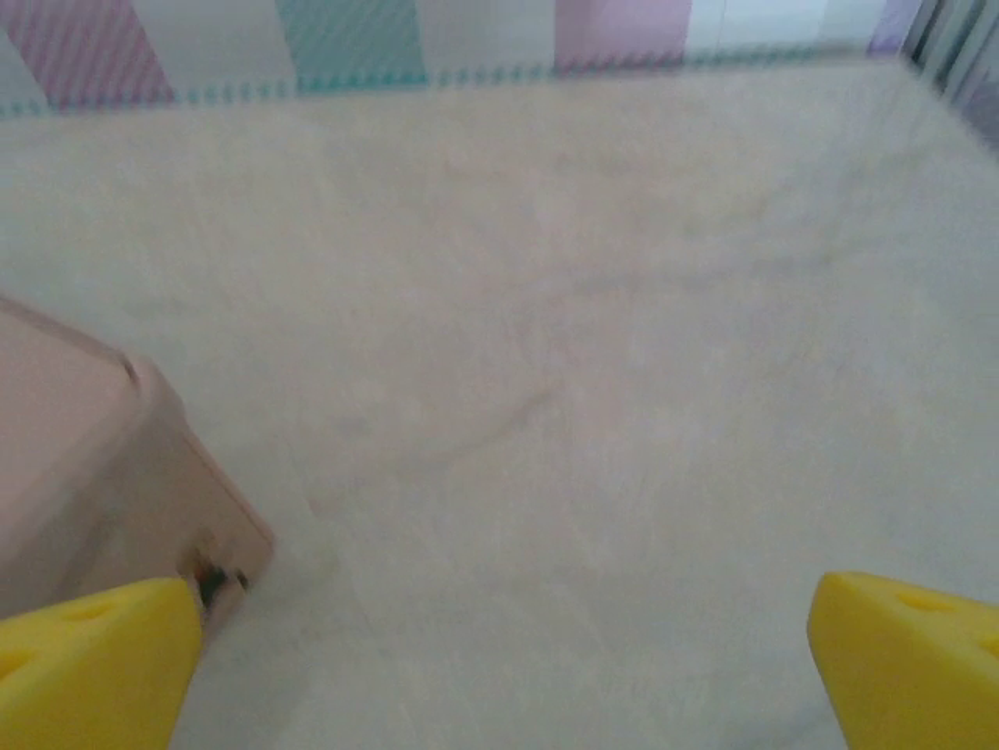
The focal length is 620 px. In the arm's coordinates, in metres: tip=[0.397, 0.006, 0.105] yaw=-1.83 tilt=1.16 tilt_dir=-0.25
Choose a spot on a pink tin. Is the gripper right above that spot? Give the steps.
Pink tin: pixel (77, 452)
Spot straight below the gripper: (514, 732)
Gap right in the image ≈ -0.087 m
Gap up in the image ≈ 0.035 m
Image right, in the arm's axes = (cos(yaw), sin(yaw)) = (cos(-1.83), sin(-1.83)) = (-0.256, -0.967)
Image up, in the arm's axes = (-sin(yaw), cos(yaw)) = (0.967, -0.256)
Move = gap right * image right + gap up * image up = -0.087 * (-0.256, -0.967) + 0.035 * (0.967, -0.256) = (0.056, 0.075) m
New position = tip + move = (0.397, 0.006) + (0.056, 0.075) = (0.453, 0.081) m
Distance to move = sqrt(0.056^2 + 0.075^2) = 0.094 m
Lined up (within 0.02 m)? 0.094 >= 0.02, so no
